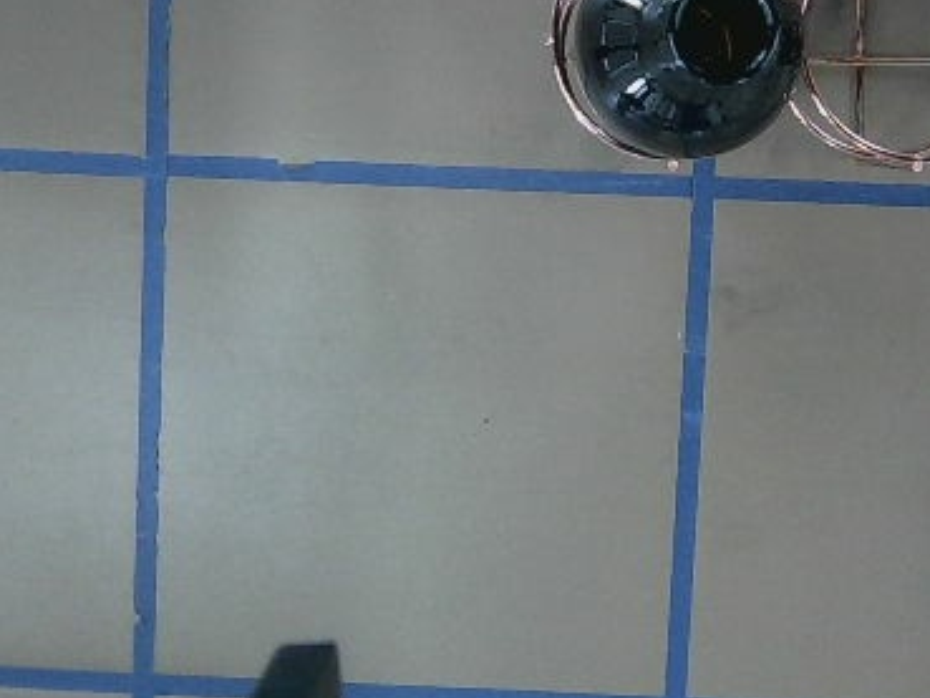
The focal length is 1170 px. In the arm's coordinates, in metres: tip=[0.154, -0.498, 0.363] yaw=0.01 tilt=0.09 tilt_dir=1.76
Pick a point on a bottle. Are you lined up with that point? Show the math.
Bottle: pixel (684, 31)
Where the gripper would land: (646, 357)
Offset right in the picture: about 0.006 m
Offset up in the picture: about 0.103 m
Picture right, in the arm's axes = (cos(yaw), sin(yaw)) = (cos(0.01), sin(0.01)) = (1.000, 0.010)
Picture up, in the arm's axes = (-sin(yaw), cos(yaw)) = (-0.010, 1.000)
Move = offset right * picture right + offset up * picture up = 0.006 * (1.000, 0.010) + 0.103 * (-0.010, 1.000) = (0.005, 0.103) m
New position = tip + move = (0.154, -0.498) + (0.005, 0.103) = (0.159, -0.395) m
Length of the move = sqrt(0.005^2 + 0.103^2) = 0.103 m
Lined up (within 0.02 m)? 0.103 >= 0.02, so no
